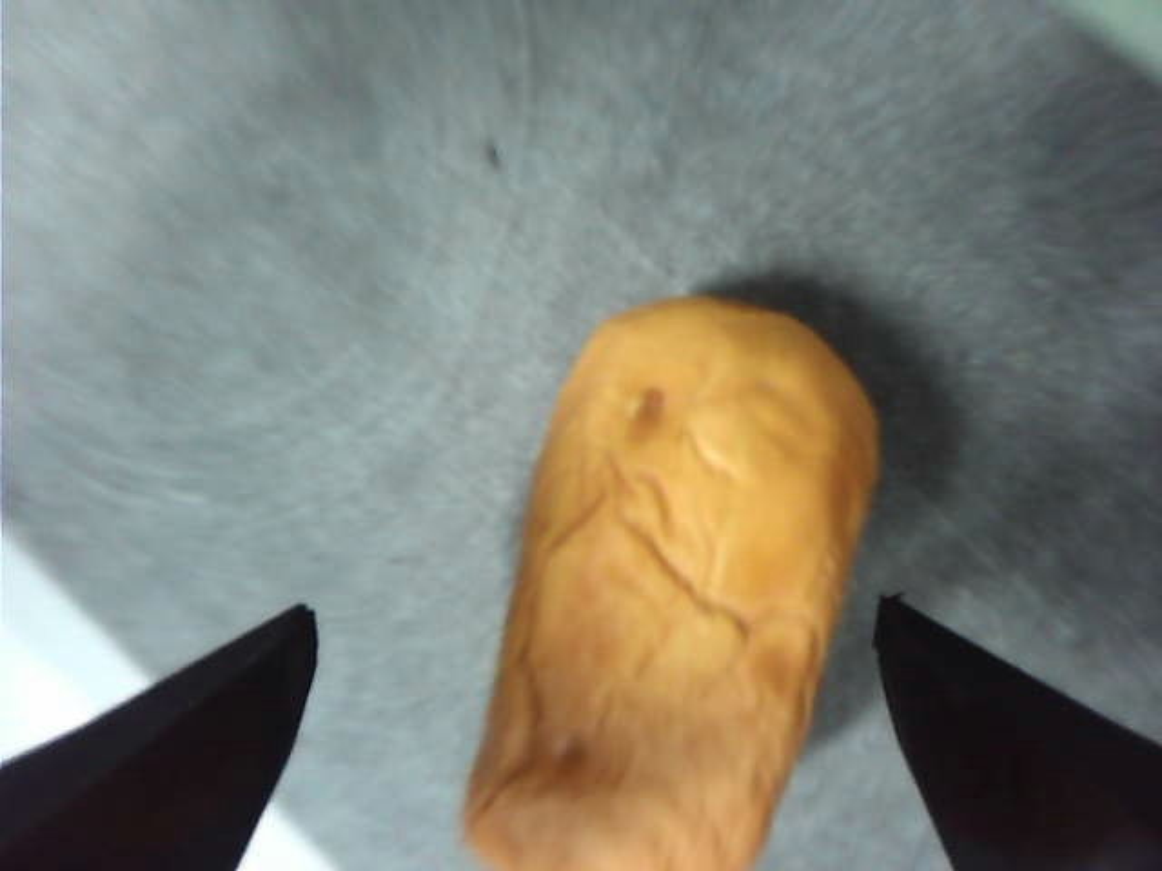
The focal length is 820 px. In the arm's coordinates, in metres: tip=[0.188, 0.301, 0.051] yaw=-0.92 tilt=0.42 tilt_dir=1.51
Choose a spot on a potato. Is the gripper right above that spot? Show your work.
Potato: pixel (681, 581)
Where the gripper would land: (602, 629)
Gap right in the image: about 0.016 m
Gap up in the image: about 0.014 m
Image right, in the arm's axes = (cos(yaw), sin(yaw)) = (cos(-0.92), sin(-0.92)) = (0.606, -0.796)
Image up, in the arm's axes = (-sin(yaw), cos(yaw)) = (0.796, 0.606)
Move = gap right * image right + gap up * image up = 0.016 * (0.606, -0.796) + 0.014 * (0.796, 0.606) = (0.021, -0.004) m
Goal = tip + move = (0.188, 0.301) + (0.021, -0.004) = (0.209, 0.297) m
Distance to move = sqrt(0.021^2 + (-0.004)^2) = 0.021 m
Lined up (within 0.02 m)? 0.021 >= 0.02, so no
